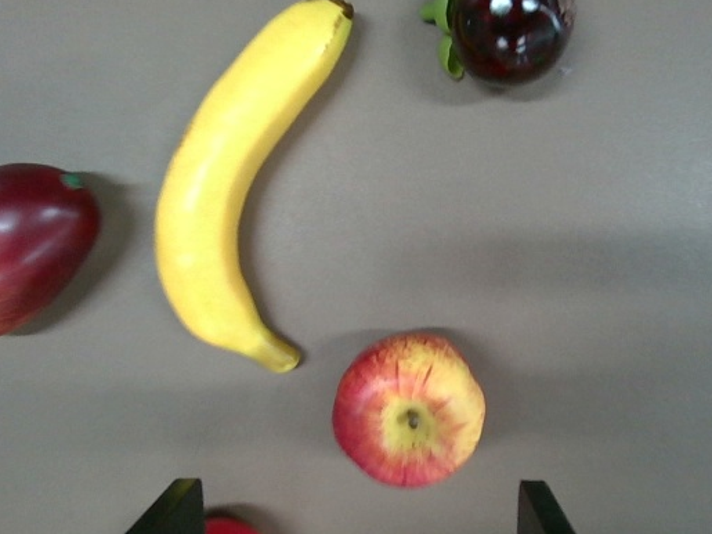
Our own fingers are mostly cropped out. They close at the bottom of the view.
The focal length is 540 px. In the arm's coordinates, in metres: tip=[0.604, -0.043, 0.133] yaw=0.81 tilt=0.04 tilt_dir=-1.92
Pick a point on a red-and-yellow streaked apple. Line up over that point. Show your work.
Red-and-yellow streaked apple: pixel (408, 410)
Going straight down, the gripper lands at: (378, 425)
Gap right in the picture ≈ 0.014 m
Gap up in the picture ≈ 0.006 m
Picture right, in the arm's axes = (cos(yaw), sin(yaw)) = (cos(0.81), sin(0.81)) = (0.689, 0.724)
Picture up, in the arm's axes = (-sin(yaw), cos(yaw)) = (-0.724, 0.689)
Move = gap right × picture right + gap up × picture up = 0.014 × (0.689, 0.724) + 0.006 × (-0.724, 0.689) = (0.005, 0.014) m
Target = tip + move = (0.604, -0.043) + (0.005, 0.014) = (0.609, -0.029) m
Distance to move = √(0.005² + 0.014²) = 0.015 m
Lined up already (within 0.02 m)? 0.015 < 0.02, so yes
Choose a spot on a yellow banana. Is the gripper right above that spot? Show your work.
Yellow banana: pixel (228, 180)
Going straight down, the gripper lands at: (378, 425)
Gap right in the picture ≈ -0.072 m
Gap up in the picture ≈ 0.115 m
Picture right, in the arm's axes = (cos(yaw), sin(yaw)) = (cos(0.81), sin(0.81)) = (0.689, 0.724)
Picture up, in the arm's axes = (-sin(yaw), cos(yaw)) = (-0.724, 0.689)
Move = gap right × picture right + gap up × picture up = -0.072 × (0.689, 0.724) + 0.115 × (-0.724, 0.689) = (-0.133, 0.027) m
Target = tip + move = (0.604, -0.043) + (-0.133, 0.027) = (0.471, -0.016) m
Distance to move = √((-0.133)² + 0.027²) = 0.136 m
Lined up (within 0.02 m)? 0.136 ≥ 0.02, so no
